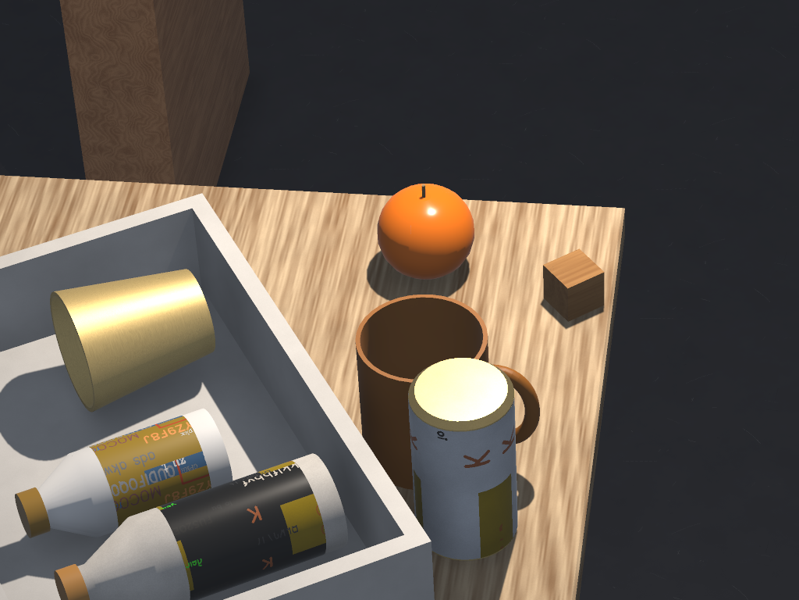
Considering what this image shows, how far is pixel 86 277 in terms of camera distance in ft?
6.713

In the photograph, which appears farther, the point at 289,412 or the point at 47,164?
the point at 47,164

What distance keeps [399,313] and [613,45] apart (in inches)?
73.49

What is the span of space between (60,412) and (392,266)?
258 millimetres

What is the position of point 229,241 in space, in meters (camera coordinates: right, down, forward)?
(-0.117, -0.040, 2.020)

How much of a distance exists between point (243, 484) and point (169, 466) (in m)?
0.061

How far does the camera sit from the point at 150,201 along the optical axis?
7.141 ft

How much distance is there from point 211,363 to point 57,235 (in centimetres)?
19.1

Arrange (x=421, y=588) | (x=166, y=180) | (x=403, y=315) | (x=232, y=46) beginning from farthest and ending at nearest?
(x=232, y=46), (x=166, y=180), (x=403, y=315), (x=421, y=588)

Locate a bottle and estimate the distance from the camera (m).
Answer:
(127, 477), 1.881 m

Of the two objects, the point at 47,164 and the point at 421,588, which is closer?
the point at 421,588

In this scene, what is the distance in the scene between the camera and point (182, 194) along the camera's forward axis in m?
2.181

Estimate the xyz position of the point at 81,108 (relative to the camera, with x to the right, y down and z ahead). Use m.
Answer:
(-0.354, -0.212, 3.282)

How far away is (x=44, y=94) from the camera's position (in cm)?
373.3

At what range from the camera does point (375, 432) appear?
1921mm

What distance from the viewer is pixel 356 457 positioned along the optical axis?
1.854 metres

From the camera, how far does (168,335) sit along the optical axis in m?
1.971

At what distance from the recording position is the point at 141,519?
1.834 meters
